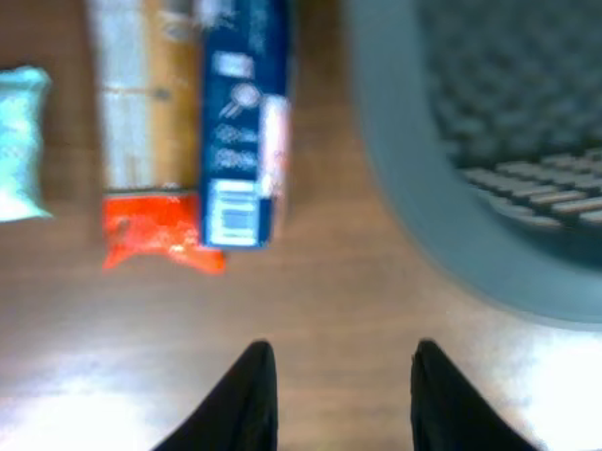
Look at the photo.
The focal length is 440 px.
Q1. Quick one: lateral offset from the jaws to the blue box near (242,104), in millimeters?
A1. left by 84

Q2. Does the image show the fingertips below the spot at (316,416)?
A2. No

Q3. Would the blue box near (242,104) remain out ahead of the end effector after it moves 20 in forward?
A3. No

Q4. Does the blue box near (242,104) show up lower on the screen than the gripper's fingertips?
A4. No

